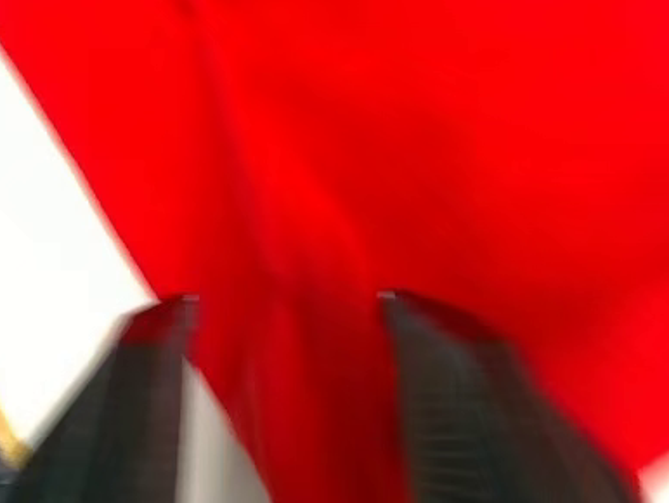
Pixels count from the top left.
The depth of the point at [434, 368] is 8 centimetres.
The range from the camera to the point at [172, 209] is 14 centimetres.
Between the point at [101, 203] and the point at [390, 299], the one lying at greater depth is the point at [101, 203].
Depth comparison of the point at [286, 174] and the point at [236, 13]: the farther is the point at [236, 13].
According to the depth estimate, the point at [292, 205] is 12 centimetres from the camera.
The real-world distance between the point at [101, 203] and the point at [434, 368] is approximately 9 centimetres.
